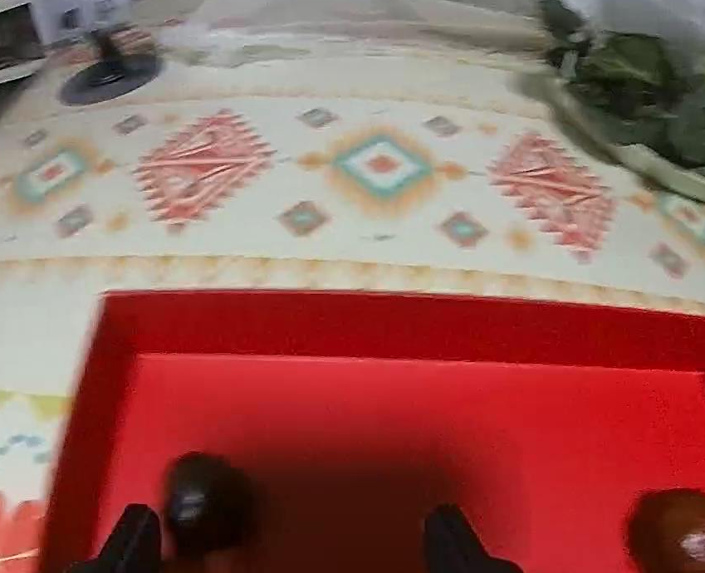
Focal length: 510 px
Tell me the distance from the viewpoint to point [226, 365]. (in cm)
16.8
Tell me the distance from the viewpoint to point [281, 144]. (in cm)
26.3
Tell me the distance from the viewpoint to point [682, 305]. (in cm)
20.6
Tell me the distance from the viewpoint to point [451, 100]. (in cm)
30.4
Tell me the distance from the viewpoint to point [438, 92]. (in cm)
31.1
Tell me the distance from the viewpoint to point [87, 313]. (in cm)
18.6
